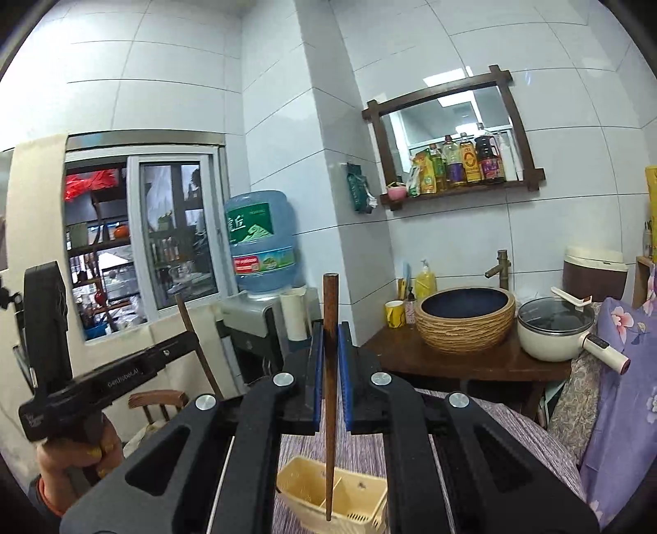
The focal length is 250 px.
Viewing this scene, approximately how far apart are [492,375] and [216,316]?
1.070m

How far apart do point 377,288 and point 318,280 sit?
0.886ft

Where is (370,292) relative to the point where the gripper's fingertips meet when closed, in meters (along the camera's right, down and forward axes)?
(0.172, 0.077, 0.917)

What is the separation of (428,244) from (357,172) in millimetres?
458

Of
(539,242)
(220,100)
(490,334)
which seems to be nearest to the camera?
(490,334)

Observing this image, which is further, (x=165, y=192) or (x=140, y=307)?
(x=165, y=192)

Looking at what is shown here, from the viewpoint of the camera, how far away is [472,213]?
0.943m

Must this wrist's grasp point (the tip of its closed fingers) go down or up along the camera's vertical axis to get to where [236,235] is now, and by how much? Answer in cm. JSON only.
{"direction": "up", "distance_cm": 14.7}

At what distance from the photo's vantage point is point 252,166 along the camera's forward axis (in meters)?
1.153

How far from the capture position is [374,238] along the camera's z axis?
109.9 centimetres

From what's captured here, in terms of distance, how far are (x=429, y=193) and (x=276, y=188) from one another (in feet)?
2.172

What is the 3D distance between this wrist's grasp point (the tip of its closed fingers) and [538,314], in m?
0.769

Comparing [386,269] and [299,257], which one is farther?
[386,269]

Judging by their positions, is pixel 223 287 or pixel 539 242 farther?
pixel 223 287

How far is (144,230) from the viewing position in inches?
32.11

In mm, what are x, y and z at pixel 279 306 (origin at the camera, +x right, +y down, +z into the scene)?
(-175, 143, 863)

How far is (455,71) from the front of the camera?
2.617 feet

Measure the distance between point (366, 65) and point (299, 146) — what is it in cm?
70.3

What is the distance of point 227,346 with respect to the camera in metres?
1.031

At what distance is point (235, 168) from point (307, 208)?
48.0 cm

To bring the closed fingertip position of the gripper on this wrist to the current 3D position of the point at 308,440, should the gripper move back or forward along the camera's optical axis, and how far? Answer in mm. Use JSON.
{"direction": "forward", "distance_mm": 348}

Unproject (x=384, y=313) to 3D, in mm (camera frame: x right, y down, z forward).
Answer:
(252, 220, 1123)

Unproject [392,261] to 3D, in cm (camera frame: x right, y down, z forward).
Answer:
(31.3, -2.2, 122.3)

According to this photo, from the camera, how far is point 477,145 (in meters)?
0.782

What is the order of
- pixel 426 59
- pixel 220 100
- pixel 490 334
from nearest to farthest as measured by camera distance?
pixel 490 334, pixel 426 59, pixel 220 100

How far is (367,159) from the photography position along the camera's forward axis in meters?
1.106

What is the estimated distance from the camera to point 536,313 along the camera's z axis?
1.867 ft
